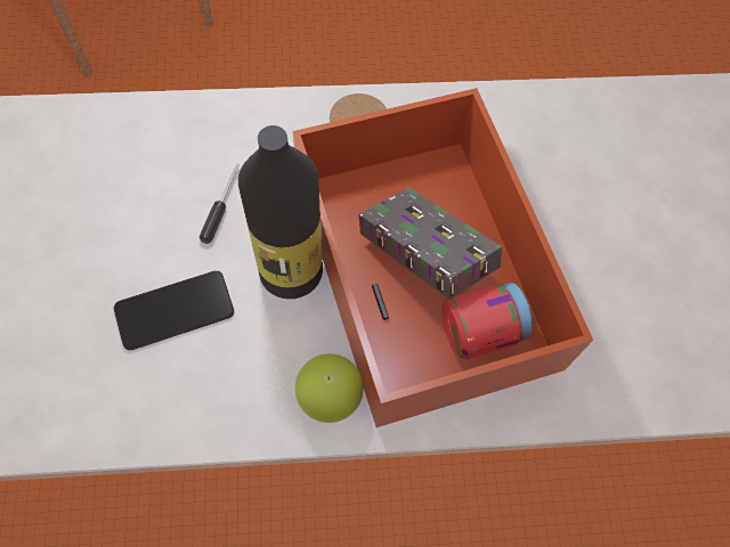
Give me the range from the camera to the box located at (430,242).
Options: 36.7 in | 19.2 in | 10.0 in | 70.2 in
36.7 in
What distance separates the bottle located at (283,214) from the camera?
Options: 11.5 in | 30.8 in | 18.8 in
30.8 in
Okay, the jar located at (486,320) versus the spot at pixel (324,190): which one's closer to the camera?
Options: the spot at pixel (324,190) | the jar located at (486,320)
the jar located at (486,320)
Is the screwdriver located at (216,213) out past 85 in from the camera?
Options: Yes | No
No
What is the distance between the screwdriver located at (216,213) and the spot at pixel (162,121), measured point to point?
Options: 13.2 in | 7.7 in | 4.5 in
7.7 in
Any idea how far the jar located at (486,320) is from the bottle located at (283,214)?
Options: 6.0 in | 21.7 in | 11.4 in
11.4 in
